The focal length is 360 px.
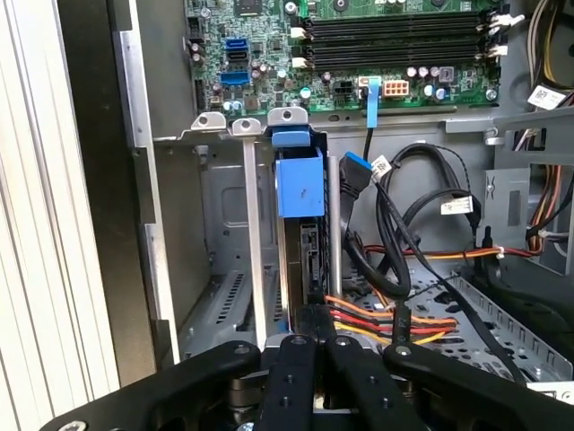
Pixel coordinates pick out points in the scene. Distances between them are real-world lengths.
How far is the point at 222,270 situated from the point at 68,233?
0.151m

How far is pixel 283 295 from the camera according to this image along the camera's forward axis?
17.5 centimetres

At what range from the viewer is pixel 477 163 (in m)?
0.307

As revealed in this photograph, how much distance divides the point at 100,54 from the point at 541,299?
264mm

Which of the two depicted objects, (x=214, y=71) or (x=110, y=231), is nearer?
(x=110, y=231)

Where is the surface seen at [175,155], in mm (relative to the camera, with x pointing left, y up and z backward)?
(77, 43, -241)

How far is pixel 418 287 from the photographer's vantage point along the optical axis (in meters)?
0.306

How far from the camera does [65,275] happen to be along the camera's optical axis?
34.2cm

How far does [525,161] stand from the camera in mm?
260

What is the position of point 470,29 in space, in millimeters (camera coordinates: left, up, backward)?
(-141, 147, -270)

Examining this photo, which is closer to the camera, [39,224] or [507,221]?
[507,221]

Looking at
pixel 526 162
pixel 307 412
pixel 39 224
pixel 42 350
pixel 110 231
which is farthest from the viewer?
pixel 42 350

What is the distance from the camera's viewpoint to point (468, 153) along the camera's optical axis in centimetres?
30.6

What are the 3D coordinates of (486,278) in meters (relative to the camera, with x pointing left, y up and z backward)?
(-0.153, -0.046, -0.271)

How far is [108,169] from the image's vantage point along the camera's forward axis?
0.469 ft

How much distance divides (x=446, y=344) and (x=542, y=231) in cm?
11.7

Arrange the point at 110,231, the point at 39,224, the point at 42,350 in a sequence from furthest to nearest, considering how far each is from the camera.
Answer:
the point at 42,350 → the point at 39,224 → the point at 110,231

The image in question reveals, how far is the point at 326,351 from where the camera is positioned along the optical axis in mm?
115

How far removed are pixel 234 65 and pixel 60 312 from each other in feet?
0.951

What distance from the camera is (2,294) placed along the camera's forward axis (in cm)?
34.7

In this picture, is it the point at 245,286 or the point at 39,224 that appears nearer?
the point at 245,286

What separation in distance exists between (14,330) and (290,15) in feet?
1.302
